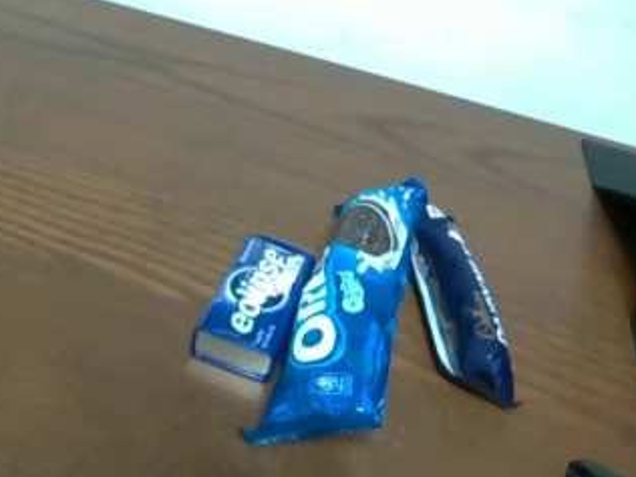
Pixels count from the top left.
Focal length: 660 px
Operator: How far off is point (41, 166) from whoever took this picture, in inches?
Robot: Roughly 15 inches
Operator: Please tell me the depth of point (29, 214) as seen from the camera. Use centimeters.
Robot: Roughly 35 centimeters
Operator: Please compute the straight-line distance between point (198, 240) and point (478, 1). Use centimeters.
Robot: Roughly 37 centimeters
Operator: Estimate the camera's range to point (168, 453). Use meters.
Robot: Roughly 0.26 meters
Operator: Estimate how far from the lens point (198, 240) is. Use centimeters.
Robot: Roughly 37 centimeters
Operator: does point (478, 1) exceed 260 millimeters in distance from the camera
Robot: Yes
